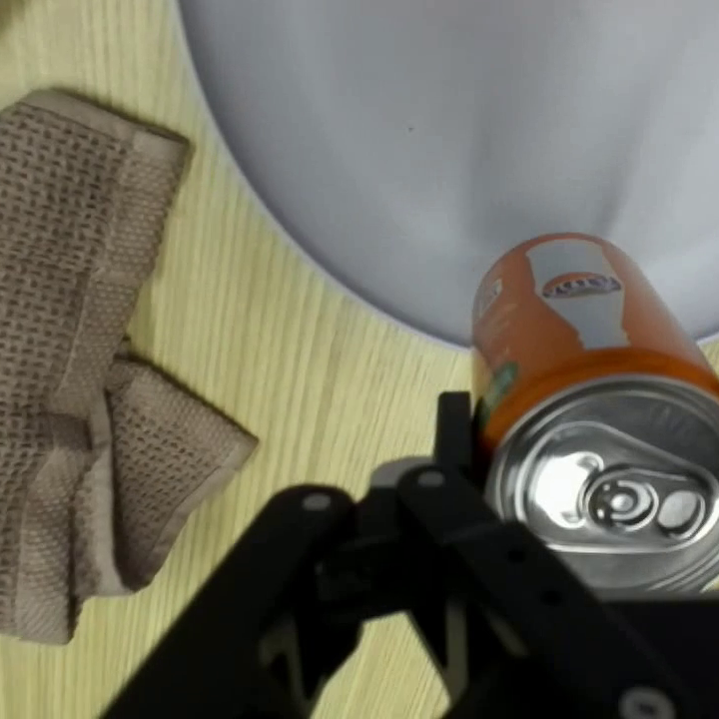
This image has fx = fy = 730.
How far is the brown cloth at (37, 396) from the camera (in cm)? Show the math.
Real size: about 20.5 cm
Endpoints: (37, 91), (37, 641)
Size in pixels = 641 - 91 = 550 px
Depth = focal length * real size / size in pixels = 730 * 20.5 / 550 = 27.2 cm
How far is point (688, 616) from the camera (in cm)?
9.0
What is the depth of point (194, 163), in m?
0.267
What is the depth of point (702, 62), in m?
0.251
